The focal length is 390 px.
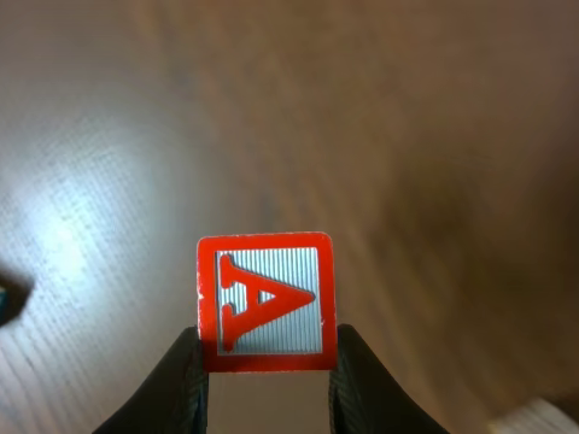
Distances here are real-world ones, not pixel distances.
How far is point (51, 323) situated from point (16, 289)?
0.028m

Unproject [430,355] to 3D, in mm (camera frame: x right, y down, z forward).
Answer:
(74, 73, 213)

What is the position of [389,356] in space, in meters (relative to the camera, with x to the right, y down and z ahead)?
(0.053, 0.074, 0.213)

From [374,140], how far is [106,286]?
0.540ft

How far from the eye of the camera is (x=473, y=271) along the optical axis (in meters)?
0.210

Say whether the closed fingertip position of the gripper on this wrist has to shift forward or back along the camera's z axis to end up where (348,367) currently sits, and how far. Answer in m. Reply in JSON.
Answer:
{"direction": "back", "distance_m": 0.021}

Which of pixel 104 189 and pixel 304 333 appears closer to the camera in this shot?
pixel 304 333

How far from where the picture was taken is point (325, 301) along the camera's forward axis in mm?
89

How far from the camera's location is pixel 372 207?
0.207 meters

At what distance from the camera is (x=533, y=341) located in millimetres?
212

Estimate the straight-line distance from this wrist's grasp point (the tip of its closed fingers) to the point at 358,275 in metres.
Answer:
0.123

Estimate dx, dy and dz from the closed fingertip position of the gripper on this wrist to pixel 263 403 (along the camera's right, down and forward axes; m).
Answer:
(-0.007, 0.068, 0.120)

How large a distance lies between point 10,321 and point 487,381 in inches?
10.46

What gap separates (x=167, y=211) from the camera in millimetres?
207

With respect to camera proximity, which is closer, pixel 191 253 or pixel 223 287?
pixel 223 287

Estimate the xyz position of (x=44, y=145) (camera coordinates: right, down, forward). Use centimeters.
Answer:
(-13.5, -4.0, 20.5)

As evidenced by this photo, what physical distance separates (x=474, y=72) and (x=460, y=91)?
11 millimetres

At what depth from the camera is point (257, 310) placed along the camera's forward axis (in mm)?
87

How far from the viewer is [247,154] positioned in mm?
206

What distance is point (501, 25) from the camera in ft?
0.662

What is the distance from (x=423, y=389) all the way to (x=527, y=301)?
0.232 feet

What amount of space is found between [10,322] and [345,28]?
0.245 m

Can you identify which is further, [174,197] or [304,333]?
[174,197]

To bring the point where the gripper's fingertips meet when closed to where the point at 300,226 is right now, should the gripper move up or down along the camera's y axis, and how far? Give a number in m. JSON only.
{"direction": "up", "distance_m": 0.030}

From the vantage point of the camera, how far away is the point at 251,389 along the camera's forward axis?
0.214 m
